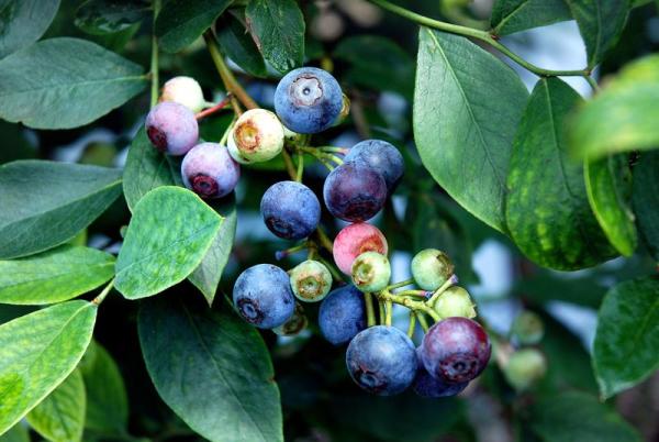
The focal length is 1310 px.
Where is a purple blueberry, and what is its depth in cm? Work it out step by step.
Position in the image: (381, 361)
Opposite edges: (353, 339), (411, 383)
Size in the image = √((411 − 353)² + (383 − 339)²) = 73 px
Actual size ≈ 1.6 cm
Depth = focal length × actual size ÷ size in the image = 1310 × 1.6 ÷ 73 = 28.7 cm
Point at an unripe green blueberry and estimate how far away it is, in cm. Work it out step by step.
Position in the image: (257, 135)
Opposite edges: (247, 161), (268, 110)
Size in the image = √((268 − 247)² + (161 − 110)²) = 55 px
Actual size ≈ 1.3 cm
Depth = focal length × actual size ÷ size in the image = 1310 × 1.3 ÷ 55 = 31.0 cm
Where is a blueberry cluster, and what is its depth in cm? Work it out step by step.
Position in the image: (350, 245)
Opposite edges: (186, 77), (459, 390)
Size in the image = √((459 − 186)² + (390 − 77)²) = 415 px
Actual size ≈ 9.5 cm
Depth = focal length × actual size ÷ size in the image = 1310 × 9.5 ÷ 415 = 30.0 cm
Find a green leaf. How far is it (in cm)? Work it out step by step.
Position in the image: (466, 120)
Opposite edges: (448, 34), (488, 223)
Size in the image = √((488 − 448)² + (223 − 34)²) = 193 px
Actual size ≈ 4.5 cm
Depth = focal length × actual size ÷ size in the image = 1310 × 4.5 ÷ 193 = 30.5 cm
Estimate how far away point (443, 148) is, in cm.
30.2
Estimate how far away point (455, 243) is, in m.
0.423
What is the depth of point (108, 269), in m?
0.317
